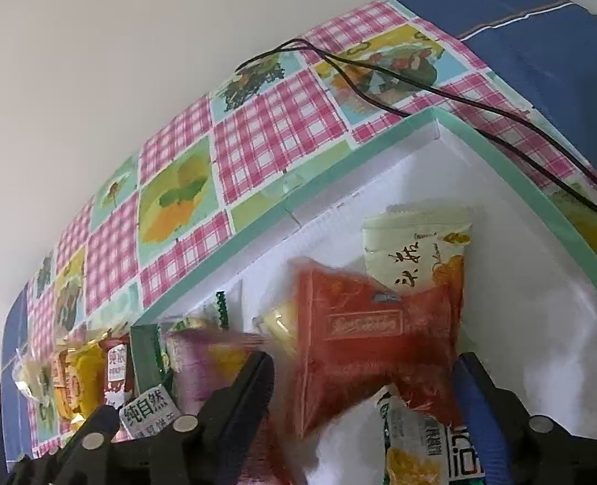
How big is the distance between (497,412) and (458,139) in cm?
17.7

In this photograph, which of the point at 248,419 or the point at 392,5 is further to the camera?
the point at 392,5

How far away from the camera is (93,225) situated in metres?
0.430

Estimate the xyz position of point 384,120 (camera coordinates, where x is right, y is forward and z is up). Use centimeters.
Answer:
(6.5, 25.1, 9.8)

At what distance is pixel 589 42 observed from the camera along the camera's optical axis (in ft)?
0.623

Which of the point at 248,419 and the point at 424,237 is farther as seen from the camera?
the point at 424,237

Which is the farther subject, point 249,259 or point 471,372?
point 249,259

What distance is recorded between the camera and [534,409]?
0.404 ft

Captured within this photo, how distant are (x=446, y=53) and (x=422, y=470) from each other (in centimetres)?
31.4

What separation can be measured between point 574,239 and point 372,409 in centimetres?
14.1

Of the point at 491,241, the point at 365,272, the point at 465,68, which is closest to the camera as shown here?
the point at 491,241

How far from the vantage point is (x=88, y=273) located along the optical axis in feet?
1.272

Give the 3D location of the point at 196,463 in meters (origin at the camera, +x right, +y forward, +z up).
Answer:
(-0.027, 0.066, -0.051)

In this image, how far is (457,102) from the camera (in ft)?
0.738

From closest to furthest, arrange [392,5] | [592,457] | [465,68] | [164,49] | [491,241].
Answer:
[592,457] → [491,241] → [465,68] → [392,5] → [164,49]

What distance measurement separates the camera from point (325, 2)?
355mm

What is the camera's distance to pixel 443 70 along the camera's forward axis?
0.243 meters

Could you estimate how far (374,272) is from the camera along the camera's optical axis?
0.596ft

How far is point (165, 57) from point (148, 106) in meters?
0.073

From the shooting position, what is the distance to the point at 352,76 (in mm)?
287

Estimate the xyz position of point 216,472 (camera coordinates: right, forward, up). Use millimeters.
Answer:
(-21, 64, -52)

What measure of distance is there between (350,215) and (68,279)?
432mm

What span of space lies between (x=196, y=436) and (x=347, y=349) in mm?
82
